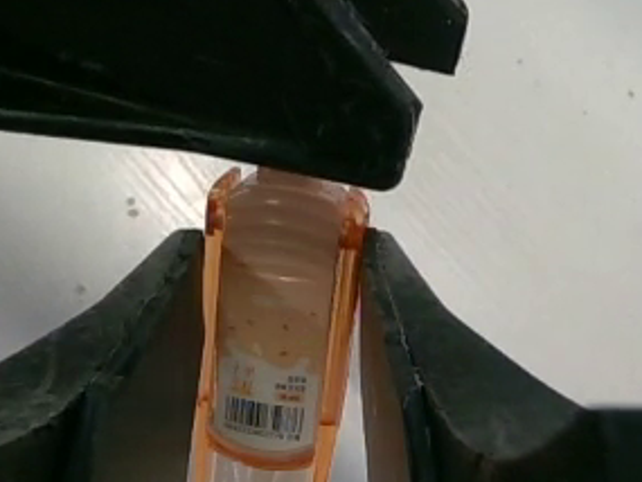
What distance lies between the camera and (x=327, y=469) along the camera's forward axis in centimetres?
16.1

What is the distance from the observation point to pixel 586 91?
38.5 cm

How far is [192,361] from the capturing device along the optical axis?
12.7cm

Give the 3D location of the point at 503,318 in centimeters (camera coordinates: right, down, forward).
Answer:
(7.3, 3.0, 35.8)

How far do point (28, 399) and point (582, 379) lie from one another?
0.989ft

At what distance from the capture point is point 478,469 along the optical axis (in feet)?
0.141

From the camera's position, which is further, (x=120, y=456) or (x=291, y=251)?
(x=291, y=251)

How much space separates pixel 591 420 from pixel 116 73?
0.311 ft

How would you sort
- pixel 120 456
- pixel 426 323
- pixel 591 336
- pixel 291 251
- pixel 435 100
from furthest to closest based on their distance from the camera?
pixel 435 100, pixel 591 336, pixel 291 251, pixel 426 323, pixel 120 456

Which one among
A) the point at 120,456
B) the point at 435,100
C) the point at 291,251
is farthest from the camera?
the point at 435,100

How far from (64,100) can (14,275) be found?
27.3 cm

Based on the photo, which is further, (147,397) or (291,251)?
(291,251)

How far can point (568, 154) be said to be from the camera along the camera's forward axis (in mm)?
377

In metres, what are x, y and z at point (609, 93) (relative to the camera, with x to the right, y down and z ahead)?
(0.127, -0.065, 0.385)

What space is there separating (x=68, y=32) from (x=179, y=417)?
0.052m

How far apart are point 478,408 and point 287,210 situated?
2.61 inches

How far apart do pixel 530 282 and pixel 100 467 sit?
306 millimetres

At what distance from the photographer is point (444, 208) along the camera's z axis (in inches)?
14.64

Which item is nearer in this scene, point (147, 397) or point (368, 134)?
point (147, 397)

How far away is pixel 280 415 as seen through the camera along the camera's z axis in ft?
0.482

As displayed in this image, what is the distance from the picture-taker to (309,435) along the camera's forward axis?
0.150 m

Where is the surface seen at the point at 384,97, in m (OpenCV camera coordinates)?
(0.008, -0.018, 0.112)

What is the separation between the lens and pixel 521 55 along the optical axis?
15.40 inches
